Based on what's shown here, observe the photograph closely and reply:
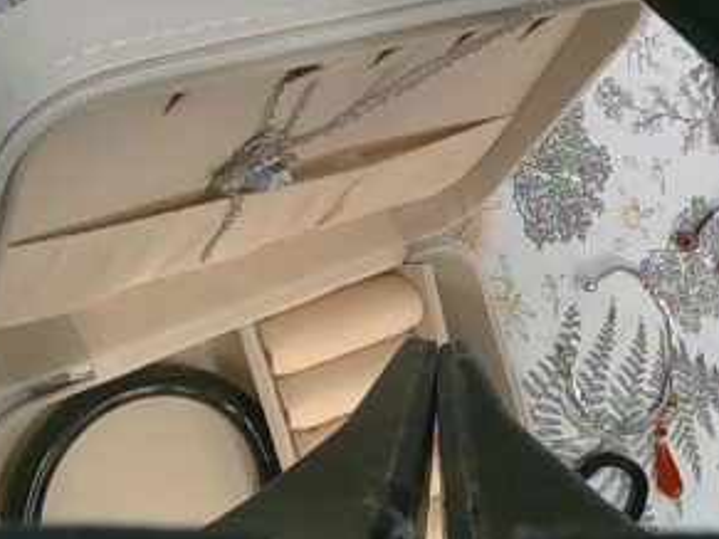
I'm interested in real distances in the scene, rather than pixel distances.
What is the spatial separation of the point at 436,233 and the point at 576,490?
0.204m

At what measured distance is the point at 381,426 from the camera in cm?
10.9

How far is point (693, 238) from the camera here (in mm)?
399

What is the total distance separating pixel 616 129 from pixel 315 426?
188mm

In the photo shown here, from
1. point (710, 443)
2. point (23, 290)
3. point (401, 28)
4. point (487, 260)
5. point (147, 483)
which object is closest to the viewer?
point (401, 28)

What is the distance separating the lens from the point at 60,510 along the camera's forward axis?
243 mm

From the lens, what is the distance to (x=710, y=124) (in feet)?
1.357

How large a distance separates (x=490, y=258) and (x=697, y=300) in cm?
11.8

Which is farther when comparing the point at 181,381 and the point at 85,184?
the point at 181,381

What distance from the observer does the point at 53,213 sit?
0.619 feet

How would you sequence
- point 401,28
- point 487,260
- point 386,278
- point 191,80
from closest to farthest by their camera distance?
point 191,80 < point 401,28 < point 386,278 < point 487,260

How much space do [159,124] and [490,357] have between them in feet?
0.506

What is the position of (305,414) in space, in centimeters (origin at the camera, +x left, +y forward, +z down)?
(1.4, 26.3, 3.9)

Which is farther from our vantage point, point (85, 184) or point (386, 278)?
point (386, 278)

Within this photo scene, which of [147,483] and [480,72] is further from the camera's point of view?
[147,483]

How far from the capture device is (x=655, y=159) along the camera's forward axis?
0.391 meters

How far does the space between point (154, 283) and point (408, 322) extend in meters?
0.076

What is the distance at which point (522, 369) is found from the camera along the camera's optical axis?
340mm

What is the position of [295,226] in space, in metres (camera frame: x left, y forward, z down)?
(0.016, 0.254, -0.011)

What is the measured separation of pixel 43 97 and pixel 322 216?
0.126 meters

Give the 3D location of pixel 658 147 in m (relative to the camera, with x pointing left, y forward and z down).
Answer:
(-0.125, 0.391, -0.051)

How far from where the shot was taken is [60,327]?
226 mm

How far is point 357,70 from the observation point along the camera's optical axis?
202 mm
